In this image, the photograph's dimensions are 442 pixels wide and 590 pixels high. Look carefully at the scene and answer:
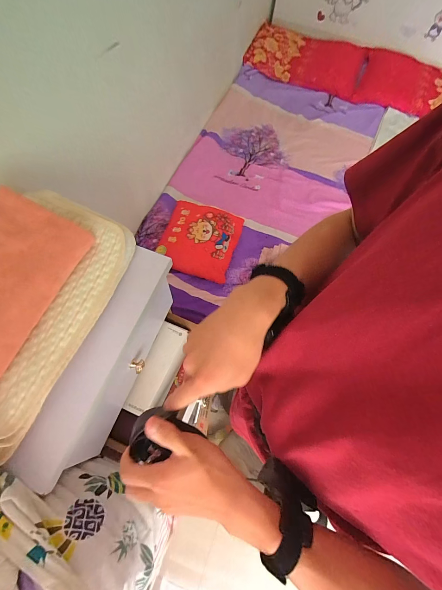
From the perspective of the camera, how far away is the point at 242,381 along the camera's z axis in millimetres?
296

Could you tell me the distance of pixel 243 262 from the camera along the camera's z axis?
1110mm

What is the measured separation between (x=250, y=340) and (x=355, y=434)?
119 millimetres

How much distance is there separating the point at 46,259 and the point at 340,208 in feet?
4.131

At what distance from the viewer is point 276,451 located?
331mm

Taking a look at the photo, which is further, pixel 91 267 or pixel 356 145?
pixel 356 145

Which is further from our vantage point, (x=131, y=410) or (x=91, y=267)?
(x=131, y=410)

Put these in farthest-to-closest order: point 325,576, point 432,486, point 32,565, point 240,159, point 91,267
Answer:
point 240,159 > point 91,267 > point 32,565 > point 325,576 > point 432,486

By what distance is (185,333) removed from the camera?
74.9 centimetres

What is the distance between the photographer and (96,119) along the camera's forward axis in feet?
3.576

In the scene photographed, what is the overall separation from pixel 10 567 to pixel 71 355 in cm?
26.1

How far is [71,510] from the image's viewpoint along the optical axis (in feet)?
1.345

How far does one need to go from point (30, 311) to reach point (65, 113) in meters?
0.974

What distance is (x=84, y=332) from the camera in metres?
0.469

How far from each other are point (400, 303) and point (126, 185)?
171.6 centimetres

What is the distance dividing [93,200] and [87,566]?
5.463ft

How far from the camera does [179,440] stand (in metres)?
0.288

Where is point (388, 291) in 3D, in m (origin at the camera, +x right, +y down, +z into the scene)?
(0.126, -0.003, 0.202)

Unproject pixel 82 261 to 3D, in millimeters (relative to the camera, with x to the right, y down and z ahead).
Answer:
(-258, -63, 503)

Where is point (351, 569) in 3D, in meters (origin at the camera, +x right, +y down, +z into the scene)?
(0.123, 0.258, 0.254)

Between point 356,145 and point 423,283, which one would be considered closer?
point 423,283

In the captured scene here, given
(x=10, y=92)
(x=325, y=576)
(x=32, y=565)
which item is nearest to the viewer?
(x=325, y=576)

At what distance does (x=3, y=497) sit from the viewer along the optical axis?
1.177 ft
